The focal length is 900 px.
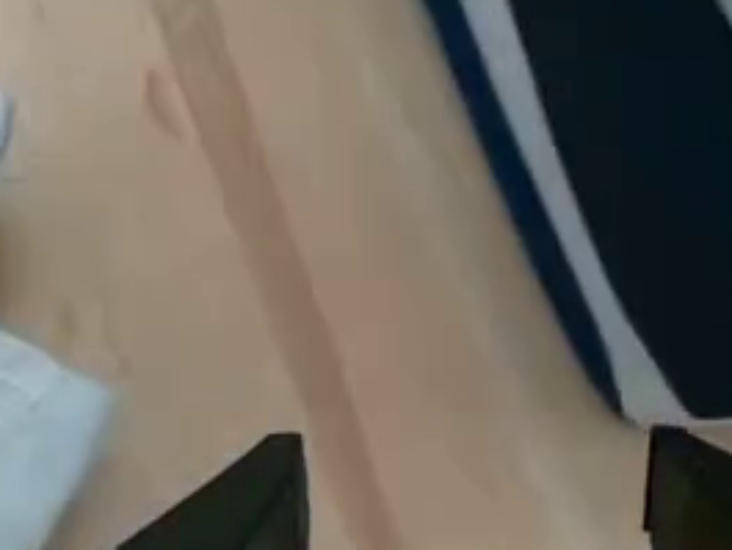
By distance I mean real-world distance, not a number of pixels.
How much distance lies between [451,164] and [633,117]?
0.07m

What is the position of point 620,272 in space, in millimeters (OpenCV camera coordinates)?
(53, 0, 185)

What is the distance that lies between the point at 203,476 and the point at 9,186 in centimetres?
7.2

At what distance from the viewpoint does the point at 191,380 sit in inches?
7.16

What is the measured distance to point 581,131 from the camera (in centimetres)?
18.3

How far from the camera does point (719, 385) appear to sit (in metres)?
0.17

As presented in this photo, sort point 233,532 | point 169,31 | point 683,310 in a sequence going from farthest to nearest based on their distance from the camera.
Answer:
point 169,31 > point 683,310 > point 233,532

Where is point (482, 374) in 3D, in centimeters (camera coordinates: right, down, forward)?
(2.7, 2.3, 20.3)

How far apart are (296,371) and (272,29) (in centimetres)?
8.8

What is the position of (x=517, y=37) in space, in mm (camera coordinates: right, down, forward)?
(34, -53, 201)

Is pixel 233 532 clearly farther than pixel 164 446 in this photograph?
No

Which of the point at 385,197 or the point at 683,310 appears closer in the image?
the point at 683,310

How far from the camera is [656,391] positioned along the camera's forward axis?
0.19 metres

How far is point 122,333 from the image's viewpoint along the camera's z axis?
0.18 metres

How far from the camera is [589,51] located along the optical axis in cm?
17.3

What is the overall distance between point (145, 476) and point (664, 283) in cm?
10.7

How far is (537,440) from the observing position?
0.20m

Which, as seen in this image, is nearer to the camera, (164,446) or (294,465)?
(294,465)

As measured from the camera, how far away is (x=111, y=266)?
0.612ft

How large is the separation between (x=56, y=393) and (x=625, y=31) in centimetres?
12.5

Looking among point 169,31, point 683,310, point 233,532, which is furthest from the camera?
point 169,31

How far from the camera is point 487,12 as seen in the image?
21.7cm

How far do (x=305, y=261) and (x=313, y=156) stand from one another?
2.7 cm
